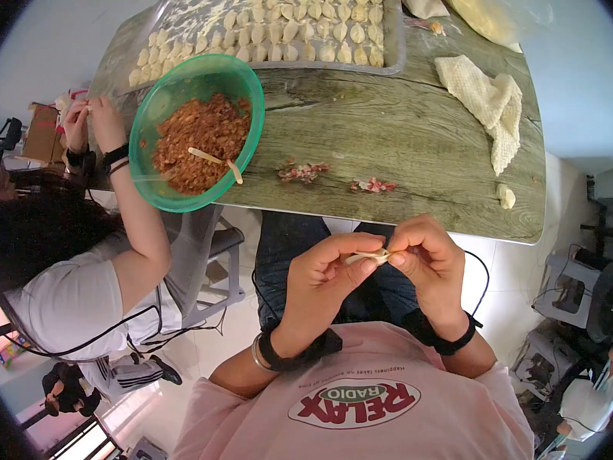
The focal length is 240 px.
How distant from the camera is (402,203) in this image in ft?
1.03

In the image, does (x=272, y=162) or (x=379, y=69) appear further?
(x=272, y=162)

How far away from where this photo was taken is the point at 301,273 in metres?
0.21

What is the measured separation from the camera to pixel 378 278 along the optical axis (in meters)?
0.41

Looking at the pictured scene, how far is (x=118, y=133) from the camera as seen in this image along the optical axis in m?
0.31

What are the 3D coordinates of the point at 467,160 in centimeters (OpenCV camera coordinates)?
(24.9, -10.7, 29.2)

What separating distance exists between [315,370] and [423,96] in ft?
1.38

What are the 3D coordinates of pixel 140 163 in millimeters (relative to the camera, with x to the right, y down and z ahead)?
(-263, -102, 293)

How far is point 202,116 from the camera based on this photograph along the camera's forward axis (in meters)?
0.31

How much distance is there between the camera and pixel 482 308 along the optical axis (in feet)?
3.37

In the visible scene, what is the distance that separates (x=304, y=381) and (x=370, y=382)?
0.253ft

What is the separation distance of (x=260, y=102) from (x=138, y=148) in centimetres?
21.7

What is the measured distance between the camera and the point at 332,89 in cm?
31.0

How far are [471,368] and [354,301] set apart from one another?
0.725 feet

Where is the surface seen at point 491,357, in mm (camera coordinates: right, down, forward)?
(269, 193, 228)

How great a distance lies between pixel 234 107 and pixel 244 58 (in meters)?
0.10

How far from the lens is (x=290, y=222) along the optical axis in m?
0.53

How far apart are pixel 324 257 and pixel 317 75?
0.28 m

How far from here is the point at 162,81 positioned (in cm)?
27.3
